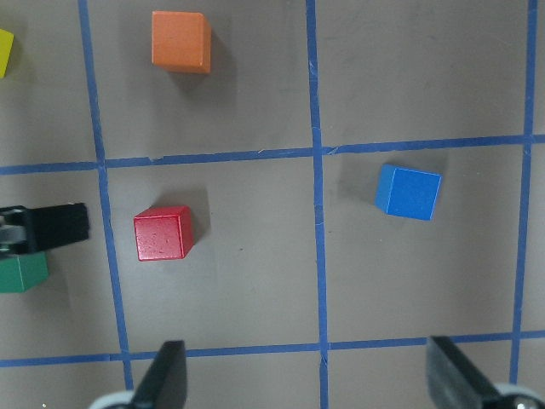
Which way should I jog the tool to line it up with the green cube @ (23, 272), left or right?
left

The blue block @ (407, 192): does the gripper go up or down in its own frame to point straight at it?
Up.

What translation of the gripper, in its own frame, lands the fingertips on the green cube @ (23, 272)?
28.1 cm left, then 4.3 cm down, then 25.7 cm forward.

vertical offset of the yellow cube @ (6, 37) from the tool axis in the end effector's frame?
20.1 cm up.

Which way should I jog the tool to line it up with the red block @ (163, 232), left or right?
left

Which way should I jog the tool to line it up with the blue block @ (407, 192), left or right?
right

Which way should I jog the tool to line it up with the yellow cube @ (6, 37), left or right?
left

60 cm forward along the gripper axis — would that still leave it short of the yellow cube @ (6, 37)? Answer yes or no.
No.

